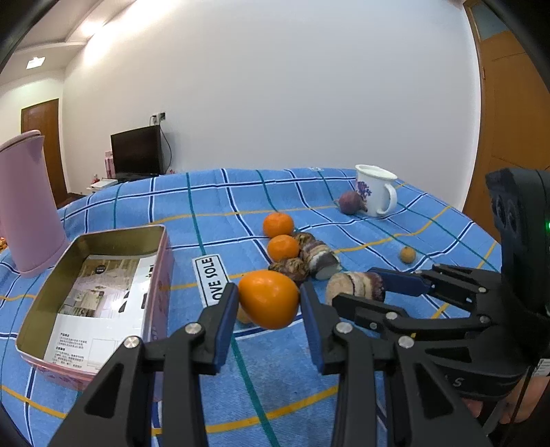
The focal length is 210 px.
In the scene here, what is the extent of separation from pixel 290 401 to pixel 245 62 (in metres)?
1.627

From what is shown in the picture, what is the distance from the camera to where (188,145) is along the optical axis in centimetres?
150.1

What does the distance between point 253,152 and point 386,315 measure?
1.440m

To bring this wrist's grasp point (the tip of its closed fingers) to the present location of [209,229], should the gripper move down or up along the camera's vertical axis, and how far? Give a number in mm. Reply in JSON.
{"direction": "up", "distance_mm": 43}

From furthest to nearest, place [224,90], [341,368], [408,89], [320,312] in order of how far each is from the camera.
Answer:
[224,90], [408,89], [320,312], [341,368]

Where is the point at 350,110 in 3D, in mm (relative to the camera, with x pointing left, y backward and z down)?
(-499, -1054, -761)

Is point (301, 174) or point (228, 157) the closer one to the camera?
point (301, 174)

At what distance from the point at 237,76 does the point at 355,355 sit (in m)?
1.595

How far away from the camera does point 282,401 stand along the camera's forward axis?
0.116 meters

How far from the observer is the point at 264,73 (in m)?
1.089

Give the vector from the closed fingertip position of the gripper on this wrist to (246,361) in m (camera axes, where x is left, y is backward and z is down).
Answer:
(0.018, -0.015, 0.066)

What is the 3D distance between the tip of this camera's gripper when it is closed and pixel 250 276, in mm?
16

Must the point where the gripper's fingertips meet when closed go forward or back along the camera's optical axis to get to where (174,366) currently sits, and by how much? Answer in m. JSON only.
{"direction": "back", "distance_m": 0.076}

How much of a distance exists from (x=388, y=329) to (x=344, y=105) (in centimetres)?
134.0

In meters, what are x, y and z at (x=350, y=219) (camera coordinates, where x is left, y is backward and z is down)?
(-0.160, -0.392, -0.032)

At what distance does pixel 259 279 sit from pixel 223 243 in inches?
7.38

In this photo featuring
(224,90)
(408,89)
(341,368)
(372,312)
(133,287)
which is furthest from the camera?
(224,90)

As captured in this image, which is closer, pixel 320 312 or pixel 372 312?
pixel 320 312

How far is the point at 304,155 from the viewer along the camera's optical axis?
4.228 feet

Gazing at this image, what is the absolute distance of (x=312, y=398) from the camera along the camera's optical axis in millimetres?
117

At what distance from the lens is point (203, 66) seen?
1.148m

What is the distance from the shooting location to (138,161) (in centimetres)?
157.2

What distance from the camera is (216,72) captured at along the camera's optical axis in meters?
1.157

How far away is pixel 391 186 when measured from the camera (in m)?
0.368

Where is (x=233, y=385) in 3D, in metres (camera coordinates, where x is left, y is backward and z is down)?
(0.026, -0.126, 0.112)

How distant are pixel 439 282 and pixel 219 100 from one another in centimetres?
159.8

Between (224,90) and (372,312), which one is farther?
(224,90)
